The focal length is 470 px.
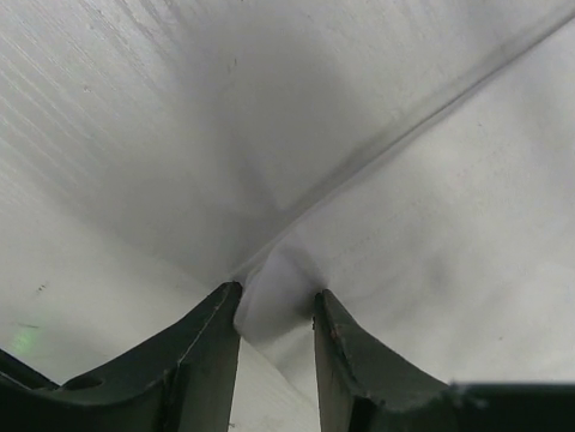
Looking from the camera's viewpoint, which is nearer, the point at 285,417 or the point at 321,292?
the point at 321,292

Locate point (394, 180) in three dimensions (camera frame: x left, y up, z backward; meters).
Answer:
(-0.029, 0.009, -0.128)

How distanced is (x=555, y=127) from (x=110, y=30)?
0.110m

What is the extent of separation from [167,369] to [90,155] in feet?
0.225

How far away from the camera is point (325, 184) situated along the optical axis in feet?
0.423

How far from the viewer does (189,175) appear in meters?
0.128

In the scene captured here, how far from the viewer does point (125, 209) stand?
13.4 cm

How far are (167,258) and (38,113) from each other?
52mm

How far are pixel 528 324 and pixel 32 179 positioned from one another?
16.1cm

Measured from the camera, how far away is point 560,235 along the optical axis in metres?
0.137

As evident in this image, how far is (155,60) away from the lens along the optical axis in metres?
0.112

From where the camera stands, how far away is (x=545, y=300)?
0.494ft

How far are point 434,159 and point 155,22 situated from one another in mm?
76

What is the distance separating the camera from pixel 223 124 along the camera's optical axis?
4.72 inches

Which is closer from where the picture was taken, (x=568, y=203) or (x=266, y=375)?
(x=568, y=203)

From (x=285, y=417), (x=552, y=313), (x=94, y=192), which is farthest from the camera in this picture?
(x=285, y=417)

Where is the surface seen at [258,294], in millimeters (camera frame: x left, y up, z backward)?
(9, -25, -149)

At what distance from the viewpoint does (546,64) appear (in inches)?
4.36

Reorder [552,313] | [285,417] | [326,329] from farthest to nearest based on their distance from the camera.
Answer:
[285,417], [552,313], [326,329]

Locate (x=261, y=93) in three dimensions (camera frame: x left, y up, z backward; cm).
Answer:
(0.6, 3.0, -11.6)

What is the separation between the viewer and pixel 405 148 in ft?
0.402

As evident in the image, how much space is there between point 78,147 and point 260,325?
0.257 ft

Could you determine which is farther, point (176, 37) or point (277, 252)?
point (277, 252)
